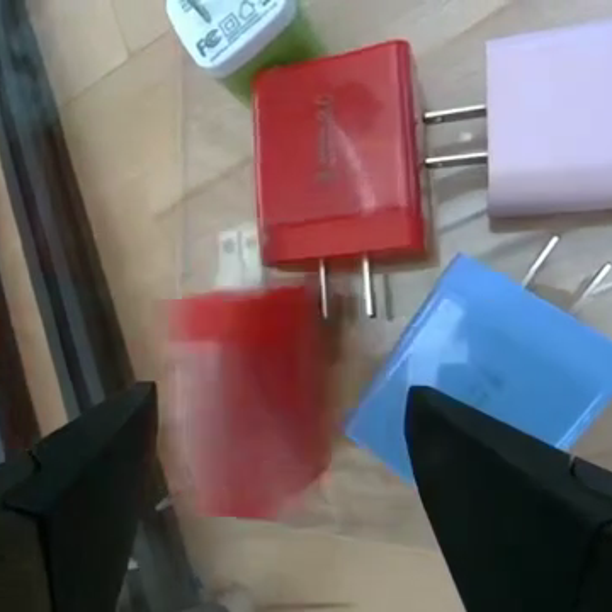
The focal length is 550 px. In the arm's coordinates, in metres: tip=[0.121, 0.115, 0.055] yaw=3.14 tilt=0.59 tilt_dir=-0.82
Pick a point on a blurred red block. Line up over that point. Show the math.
Blurred red block: pixel (249, 400)
Spot straight below the gripper: (355, 386)
Error right in the image ≈ -0.022 m
Error up in the image ≈ -0.003 m
Image right, in the arm's axes = (cos(yaw), sin(yaw)) = (cos(3.14), sin(3.14)) = (-1.000, 0.002)
Image up, in the arm's axes = (-sin(yaw), cos(yaw)) = (-0.002, -1.000)
Move = error right × image right + error up × image up = -0.022 × (-1.000, 0.002) + (-0.003) × (-0.002, -1.000) = (0.022, 0.003) m
New position = tip + move = (0.121, 0.115) + (0.022, 0.003) = (0.143, 0.118) m
Distance to move = √(0.022² + 0.003²) = 0.022 m
Lined up to begin with (within 0.02 m)? 0.022 ≥ 0.02, so no
